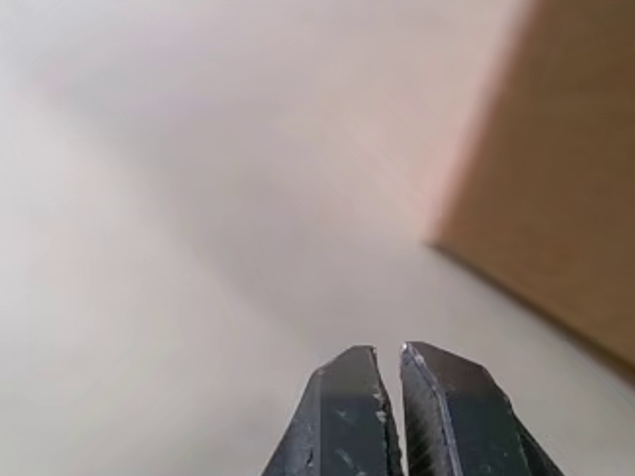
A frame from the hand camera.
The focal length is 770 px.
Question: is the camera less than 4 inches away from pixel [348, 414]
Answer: yes

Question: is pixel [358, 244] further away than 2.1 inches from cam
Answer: yes

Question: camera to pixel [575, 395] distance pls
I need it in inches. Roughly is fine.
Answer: 5 inches

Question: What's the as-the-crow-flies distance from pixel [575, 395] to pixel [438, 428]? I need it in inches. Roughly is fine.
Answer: 2 inches

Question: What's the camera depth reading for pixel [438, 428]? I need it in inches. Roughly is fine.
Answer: 3 inches

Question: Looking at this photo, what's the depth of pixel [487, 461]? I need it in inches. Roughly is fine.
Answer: 3 inches

